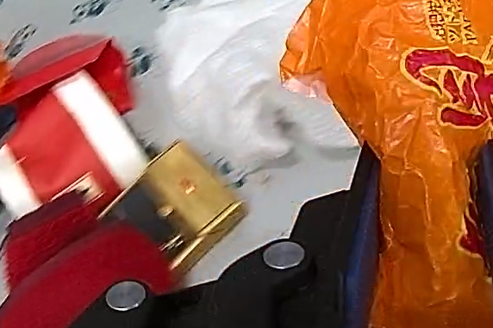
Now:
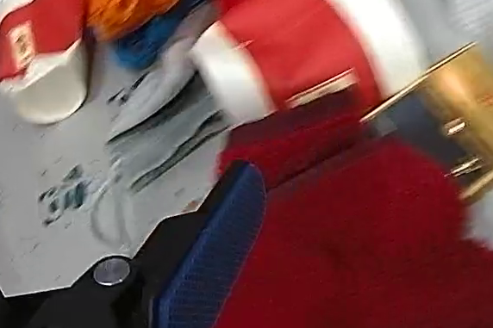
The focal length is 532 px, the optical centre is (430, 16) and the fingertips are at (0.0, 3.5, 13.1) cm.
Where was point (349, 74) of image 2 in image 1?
[87, 176]
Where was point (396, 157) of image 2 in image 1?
[114, 238]
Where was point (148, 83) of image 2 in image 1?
out of view
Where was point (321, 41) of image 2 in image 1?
[69, 151]
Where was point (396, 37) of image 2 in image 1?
[118, 142]
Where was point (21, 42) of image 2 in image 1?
out of view
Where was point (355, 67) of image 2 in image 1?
[91, 170]
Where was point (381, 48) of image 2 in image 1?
[107, 153]
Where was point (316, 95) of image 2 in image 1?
[63, 196]
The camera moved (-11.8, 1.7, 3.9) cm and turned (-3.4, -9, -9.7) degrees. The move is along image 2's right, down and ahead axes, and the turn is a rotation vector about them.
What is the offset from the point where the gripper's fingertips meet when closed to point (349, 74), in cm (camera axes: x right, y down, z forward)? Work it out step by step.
Same point in image 1: (87, 176)
Lens distortion: too large to triangulate
Estimated depth ≈ 21.8 cm
Right of the camera = (x - centre x) · depth / focal length = (349 - 430) · 21.8 / 532 = -3.3 cm
Down from the camera = (y - centre y) · depth / focal length = (74 - 16) · 21.8 / 532 = 2.4 cm
Offset = (right, down, depth) - fingertips = (-3.3, 2.4, 21.8) - (0.0, 3.5, 13.1) = (-3.3, -1.1, 8.7) cm
Between the fingers? no
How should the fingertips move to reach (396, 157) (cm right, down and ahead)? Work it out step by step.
Same point in image 1: (114, 238)
Lens distortion: too large to triangulate
Estimated depth ≈ 19.1 cm
Right of the camera ≈ -1.3 cm
Down from the camera ≈ 5.2 cm
Offset = (right, down, depth) - fingertips = (-1.3, 5.2, 19.1) - (0.0, 3.5, 13.1) = (-1.3, 1.7, 6.0) cm
Between the fingers? no
